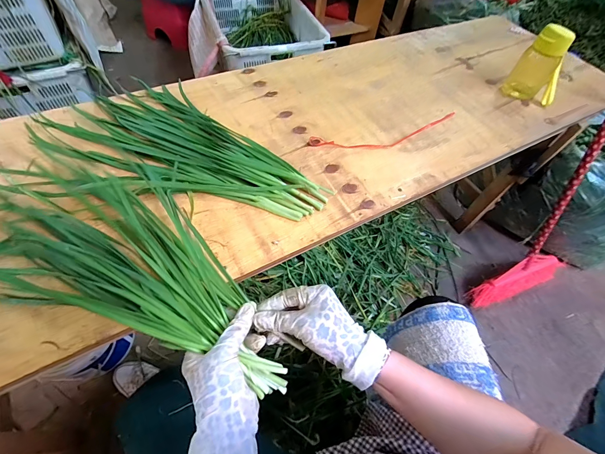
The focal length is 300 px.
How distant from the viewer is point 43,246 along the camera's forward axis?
15.00 inches

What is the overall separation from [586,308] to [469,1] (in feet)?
4.661

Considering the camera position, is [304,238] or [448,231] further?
[448,231]

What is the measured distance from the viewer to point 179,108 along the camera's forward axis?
57.2 cm

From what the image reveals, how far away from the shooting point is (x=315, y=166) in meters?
0.518

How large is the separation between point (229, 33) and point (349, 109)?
1.638 m

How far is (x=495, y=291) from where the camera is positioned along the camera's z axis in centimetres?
105.7

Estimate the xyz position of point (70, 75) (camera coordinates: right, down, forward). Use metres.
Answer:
(-0.879, -0.572, 1.142)

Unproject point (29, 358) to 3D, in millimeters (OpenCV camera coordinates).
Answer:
(-292, 141, 322)

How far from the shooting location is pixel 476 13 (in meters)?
1.423

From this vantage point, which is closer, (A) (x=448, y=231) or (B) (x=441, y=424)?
(B) (x=441, y=424)

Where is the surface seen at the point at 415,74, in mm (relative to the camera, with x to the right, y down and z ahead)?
(271, -366, 721)

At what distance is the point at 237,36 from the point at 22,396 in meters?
1.894

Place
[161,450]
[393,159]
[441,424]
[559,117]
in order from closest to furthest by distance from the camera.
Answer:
[441,424] < [161,450] < [393,159] < [559,117]

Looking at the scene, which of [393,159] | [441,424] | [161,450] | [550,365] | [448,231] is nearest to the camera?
[441,424]

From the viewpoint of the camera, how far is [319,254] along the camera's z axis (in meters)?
1.040

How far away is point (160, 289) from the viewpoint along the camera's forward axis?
338 millimetres

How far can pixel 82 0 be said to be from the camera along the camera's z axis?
6.574 ft

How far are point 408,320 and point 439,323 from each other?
0.199 ft

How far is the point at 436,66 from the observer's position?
0.744 metres

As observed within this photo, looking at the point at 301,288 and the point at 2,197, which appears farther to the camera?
the point at 2,197

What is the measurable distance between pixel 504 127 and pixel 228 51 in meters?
1.115

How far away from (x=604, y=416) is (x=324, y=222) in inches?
46.94
